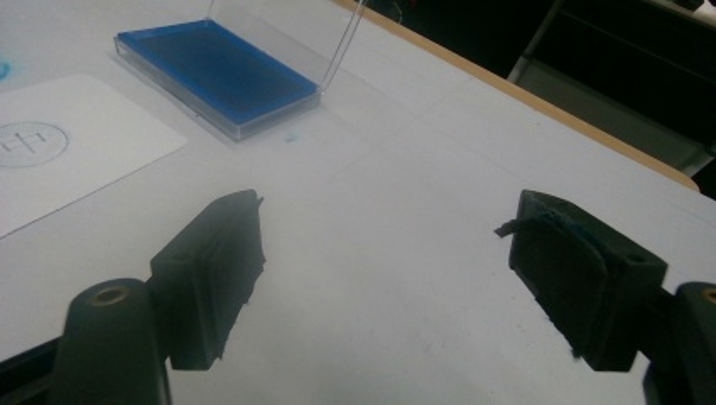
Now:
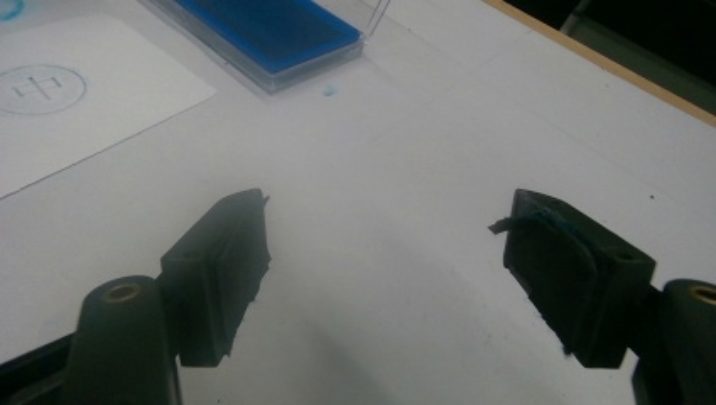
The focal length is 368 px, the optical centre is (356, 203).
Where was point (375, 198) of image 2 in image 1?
[330, 230]
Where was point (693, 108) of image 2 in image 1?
[614, 141]
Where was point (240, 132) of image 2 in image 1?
[210, 176]
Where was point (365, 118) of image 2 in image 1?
[322, 160]
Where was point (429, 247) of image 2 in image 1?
[378, 270]
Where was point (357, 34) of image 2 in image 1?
[314, 87]
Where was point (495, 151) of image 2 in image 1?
[438, 184]
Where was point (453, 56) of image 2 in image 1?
[402, 102]
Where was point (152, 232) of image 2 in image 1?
[130, 266]
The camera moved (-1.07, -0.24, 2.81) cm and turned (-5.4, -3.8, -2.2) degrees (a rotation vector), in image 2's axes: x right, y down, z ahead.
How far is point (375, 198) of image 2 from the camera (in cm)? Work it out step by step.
Match in image 1: (330, 230)
Lens distortion: small
Corrected for the turn = (330, 230) rotated by (5.4, 3.8, 2.2) degrees = (354, 195)
Parallax in x = 354 − 375 = -21 px
Pixels from centre = 354 − 356 = -2 px
Depth = (focal length × move right − pixels from centre × move ahead) / parallax = (368 × (-1.07) − (-2) × 2.81) / (-21) = (-393.76 − (-5.62)) / (-21) = -388.14 / (-21) = 18.5 cm
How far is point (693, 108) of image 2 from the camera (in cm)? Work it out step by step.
Match in image 1: (614, 141)
Lens distortion: small
Corrected for the turn = (614, 141) rotated by (5.4, 3.8, 2.2) degrees = (661, 112)
Parallax in x = 661 − 693 = -32 px
Pixels from centre = 661 − 356 = 305 px
Depth = (focal length × move right − pixels from centre × move ahead) / parallax = (368 × (-1.07) − 305 × 2.81) / (-32) = (-393.76 − 857.05) / (-32) = -1250.81 / (-32) = 39.1 cm
